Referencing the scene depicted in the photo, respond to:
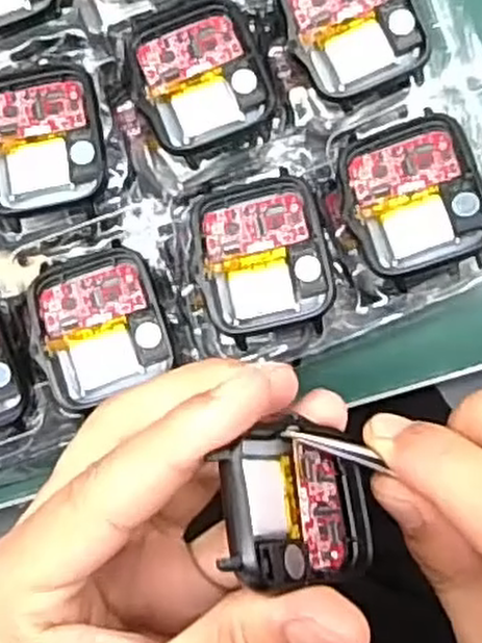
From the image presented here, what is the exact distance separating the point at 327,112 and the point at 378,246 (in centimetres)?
4.3

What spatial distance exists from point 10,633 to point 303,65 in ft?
0.564

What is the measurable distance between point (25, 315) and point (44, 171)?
4.3 centimetres

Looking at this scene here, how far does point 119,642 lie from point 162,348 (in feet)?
0.256

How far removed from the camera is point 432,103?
0.228 meters

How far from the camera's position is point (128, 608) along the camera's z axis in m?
0.212

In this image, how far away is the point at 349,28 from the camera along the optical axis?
0.752 feet

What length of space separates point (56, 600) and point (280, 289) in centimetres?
10.1

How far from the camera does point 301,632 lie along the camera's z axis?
0.527 feet

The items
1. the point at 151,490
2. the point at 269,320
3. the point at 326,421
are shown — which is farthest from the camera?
the point at 269,320

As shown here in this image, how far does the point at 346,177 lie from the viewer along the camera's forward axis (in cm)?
22.6

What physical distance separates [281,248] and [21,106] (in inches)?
3.46

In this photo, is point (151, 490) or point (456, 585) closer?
point (151, 490)

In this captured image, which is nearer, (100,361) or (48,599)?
(48,599)

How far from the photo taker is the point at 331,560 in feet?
0.611

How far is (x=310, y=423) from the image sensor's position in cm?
19.1

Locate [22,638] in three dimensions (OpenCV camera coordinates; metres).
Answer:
(-0.049, 0.071, 0.177)

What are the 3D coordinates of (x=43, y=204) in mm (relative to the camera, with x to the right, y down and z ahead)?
(-59, -35, 228)

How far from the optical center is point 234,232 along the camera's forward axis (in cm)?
22.7

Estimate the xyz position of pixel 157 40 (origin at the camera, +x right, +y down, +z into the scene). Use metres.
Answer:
(-0.025, -0.085, 0.229)

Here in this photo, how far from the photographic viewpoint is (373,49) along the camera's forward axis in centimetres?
22.9

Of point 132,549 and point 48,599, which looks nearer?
point 48,599

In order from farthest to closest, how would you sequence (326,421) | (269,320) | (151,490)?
(269,320) > (326,421) > (151,490)
